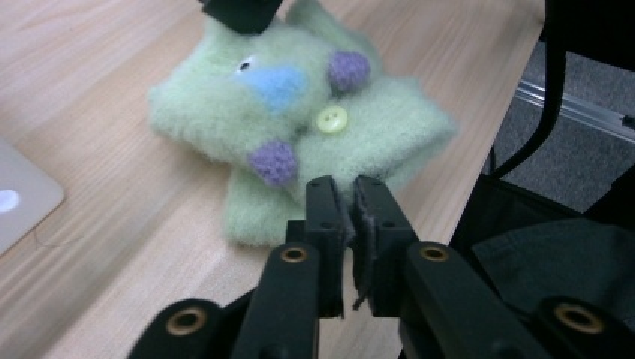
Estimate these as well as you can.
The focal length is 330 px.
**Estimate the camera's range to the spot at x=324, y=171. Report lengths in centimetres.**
It's roughly 10.6 centimetres from the lens.

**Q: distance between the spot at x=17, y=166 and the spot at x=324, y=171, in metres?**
approx 0.108 metres

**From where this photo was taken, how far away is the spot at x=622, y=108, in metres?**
Close to 1.222 metres.

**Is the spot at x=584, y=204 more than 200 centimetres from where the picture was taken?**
No

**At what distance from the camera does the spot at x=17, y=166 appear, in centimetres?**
That's 11.3 centimetres.

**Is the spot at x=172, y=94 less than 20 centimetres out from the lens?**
Yes

